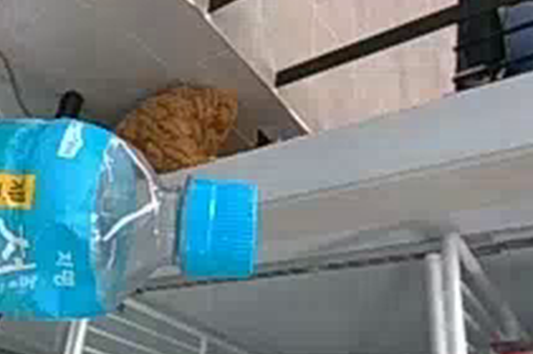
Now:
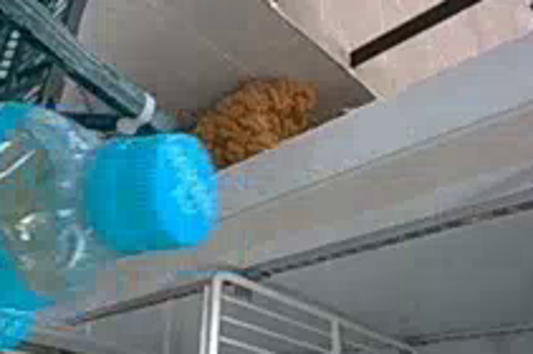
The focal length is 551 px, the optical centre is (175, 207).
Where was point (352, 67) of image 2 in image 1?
[276, 86]
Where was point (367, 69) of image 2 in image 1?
[292, 90]
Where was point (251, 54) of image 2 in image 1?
[181, 60]
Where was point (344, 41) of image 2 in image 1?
[273, 60]
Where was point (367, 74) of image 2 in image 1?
[291, 94]
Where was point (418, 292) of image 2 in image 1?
[276, 320]
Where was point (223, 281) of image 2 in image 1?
hidden
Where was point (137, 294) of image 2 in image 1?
hidden
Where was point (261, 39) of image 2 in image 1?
[192, 47]
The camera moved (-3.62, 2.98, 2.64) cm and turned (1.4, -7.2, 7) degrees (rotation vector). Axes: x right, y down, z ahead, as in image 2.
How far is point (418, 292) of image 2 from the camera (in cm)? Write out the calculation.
In image 1: (276, 320)
Lens distortion: small
With the camera's turn undone = (276, 320) rotated by (-1.4, 7.2, -7) degrees = (365, 320)
Parallax in x = 365 - 418 = -53 px
Pixels from centre = 365 - 175 = 190 px
Depth = (focal length · move right - pixels from centre · move ahead) / parallax = (551 · (-3.62) - 190 · 2.64) / (-53) = (-1994.62 - 501.6) / (-53) = -2496.22 / (-53) = 47.1 cm
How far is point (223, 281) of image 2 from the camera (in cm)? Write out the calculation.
In image 1: hidden, so can't triangulate
Depth by eye ≈ 44.3 cm
